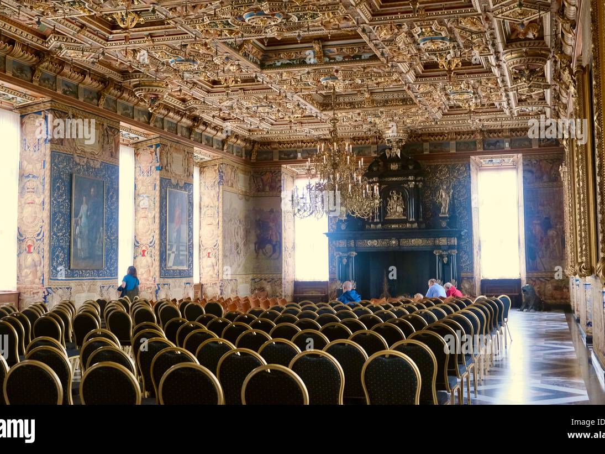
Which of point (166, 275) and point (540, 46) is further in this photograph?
point (166, 275)

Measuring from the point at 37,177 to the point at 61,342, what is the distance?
7082 millimetres

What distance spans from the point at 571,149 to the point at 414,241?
995 centimetres

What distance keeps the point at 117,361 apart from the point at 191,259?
15.1 metres

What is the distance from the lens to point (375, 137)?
76.7 feet

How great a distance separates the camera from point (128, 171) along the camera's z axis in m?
18.9

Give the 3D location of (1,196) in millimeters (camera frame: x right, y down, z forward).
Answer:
(-6729, -679, 14181)

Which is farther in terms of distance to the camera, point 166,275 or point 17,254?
point 166,275

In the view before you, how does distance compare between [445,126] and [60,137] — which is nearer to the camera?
[60,137]

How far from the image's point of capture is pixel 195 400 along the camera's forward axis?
439cm

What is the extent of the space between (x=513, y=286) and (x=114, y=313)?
17.0 meters

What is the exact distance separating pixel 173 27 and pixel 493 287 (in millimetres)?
15421

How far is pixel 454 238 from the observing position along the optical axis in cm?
2173

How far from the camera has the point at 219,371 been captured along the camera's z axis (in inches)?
198

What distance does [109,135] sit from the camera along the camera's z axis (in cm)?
1606

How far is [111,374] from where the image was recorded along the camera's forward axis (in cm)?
438

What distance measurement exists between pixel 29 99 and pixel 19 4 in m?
3.36

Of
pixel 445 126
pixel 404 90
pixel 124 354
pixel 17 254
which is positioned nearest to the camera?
pixel 124 354

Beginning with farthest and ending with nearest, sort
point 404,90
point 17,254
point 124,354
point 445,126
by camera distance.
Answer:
point 445,126 → point 404,90 → point 17,254 → point 124,354

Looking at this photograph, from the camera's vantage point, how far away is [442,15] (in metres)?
11.4

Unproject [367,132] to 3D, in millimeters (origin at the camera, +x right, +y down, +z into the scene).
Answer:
(2358, -3444, 22956)
